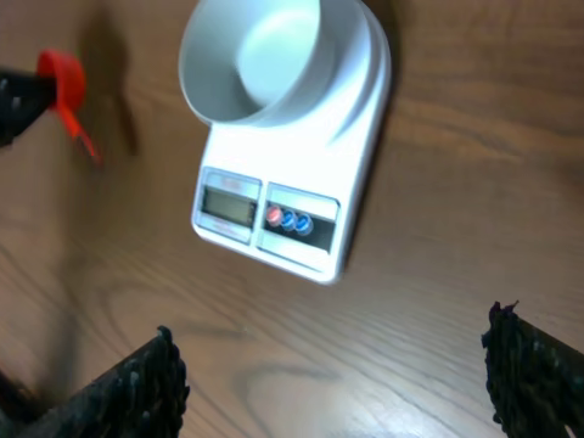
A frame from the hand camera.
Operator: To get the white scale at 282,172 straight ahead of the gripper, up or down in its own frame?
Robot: Down
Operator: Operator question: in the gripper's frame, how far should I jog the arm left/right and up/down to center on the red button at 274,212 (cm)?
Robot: Left: 3.8 cm, then down: 5.6 cm
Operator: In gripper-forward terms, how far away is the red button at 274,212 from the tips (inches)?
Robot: 8.5 in
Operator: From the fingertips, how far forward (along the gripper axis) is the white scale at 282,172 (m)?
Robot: 0.225 m
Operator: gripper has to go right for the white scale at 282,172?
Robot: Nope
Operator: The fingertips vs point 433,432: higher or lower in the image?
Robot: Higher
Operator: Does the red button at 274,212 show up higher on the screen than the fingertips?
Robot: Yep
